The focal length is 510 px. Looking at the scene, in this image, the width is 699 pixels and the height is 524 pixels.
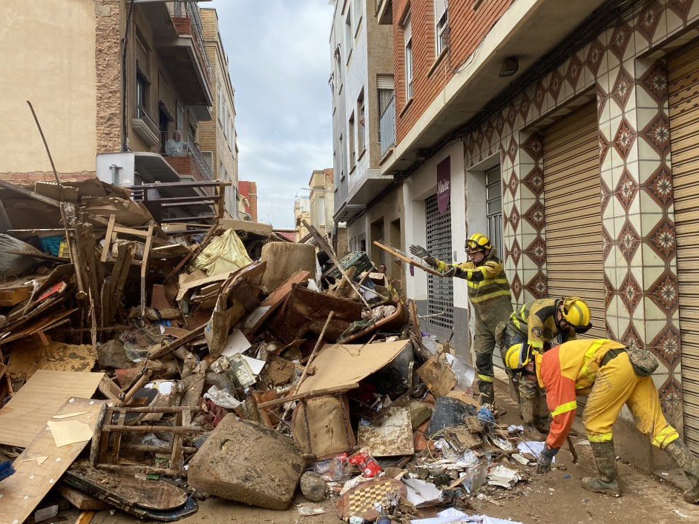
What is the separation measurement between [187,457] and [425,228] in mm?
7768

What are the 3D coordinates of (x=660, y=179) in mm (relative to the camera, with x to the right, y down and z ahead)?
(2461, -652, 3890)

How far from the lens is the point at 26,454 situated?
3743 mm

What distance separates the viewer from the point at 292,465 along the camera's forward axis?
12.3ft

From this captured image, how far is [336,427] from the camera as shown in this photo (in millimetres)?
4340

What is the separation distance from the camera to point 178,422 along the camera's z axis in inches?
172

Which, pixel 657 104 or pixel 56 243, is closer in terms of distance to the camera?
pixel 657 104

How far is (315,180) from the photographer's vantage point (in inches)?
1654

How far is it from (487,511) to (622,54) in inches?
148

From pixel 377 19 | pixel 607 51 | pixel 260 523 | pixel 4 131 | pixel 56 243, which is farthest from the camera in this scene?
pixel 377 19

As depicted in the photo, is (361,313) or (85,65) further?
(85,65)

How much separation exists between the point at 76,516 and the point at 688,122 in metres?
5.24

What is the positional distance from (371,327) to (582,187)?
2.72 metres

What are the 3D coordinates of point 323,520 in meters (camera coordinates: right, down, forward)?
(-0.17, 1.73, 3.42)

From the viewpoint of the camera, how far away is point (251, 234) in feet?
29.0

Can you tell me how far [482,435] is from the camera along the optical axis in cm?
447

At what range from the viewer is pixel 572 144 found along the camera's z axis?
5.44m

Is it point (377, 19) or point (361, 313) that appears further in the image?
point (377, 19)

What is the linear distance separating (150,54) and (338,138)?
7.77 metres

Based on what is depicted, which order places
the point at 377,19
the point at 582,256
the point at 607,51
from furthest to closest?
1. the point at 377,19
2. the point at 582,256
3. the point at 607,51

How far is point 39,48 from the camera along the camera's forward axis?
10.8 meters

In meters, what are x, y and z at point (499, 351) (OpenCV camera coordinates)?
(2.10, 1.26, 7.03)

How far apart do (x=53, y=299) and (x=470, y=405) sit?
4428 millimetres
